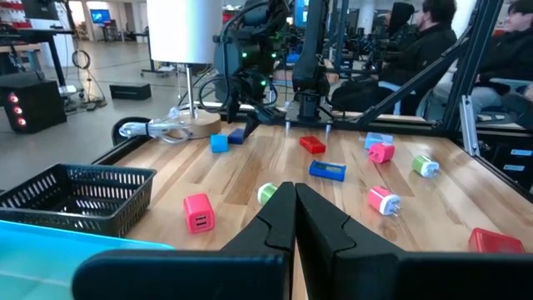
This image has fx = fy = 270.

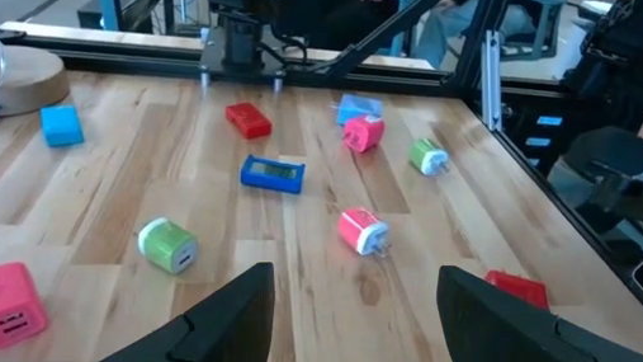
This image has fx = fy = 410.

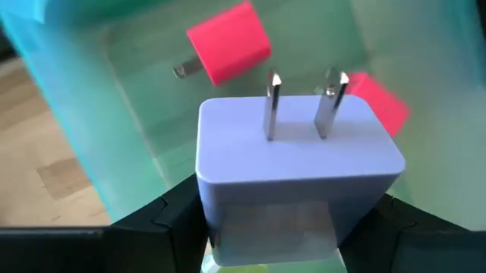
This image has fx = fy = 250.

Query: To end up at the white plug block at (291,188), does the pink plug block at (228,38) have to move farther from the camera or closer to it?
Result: closer
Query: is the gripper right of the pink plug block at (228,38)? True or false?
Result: True.
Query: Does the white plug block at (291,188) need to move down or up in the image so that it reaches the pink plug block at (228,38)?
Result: up
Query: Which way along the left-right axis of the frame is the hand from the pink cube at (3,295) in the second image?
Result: right
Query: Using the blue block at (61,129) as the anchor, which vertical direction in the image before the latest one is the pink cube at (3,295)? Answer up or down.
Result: down
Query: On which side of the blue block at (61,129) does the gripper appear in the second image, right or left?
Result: right
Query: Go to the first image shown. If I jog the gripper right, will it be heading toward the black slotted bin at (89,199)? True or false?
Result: False.
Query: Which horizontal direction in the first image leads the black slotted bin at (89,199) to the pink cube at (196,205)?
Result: right
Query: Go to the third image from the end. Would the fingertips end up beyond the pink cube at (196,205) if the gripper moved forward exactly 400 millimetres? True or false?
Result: True.
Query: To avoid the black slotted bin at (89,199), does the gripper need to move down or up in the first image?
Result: up
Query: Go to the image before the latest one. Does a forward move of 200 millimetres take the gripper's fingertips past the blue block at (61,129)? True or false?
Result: False.
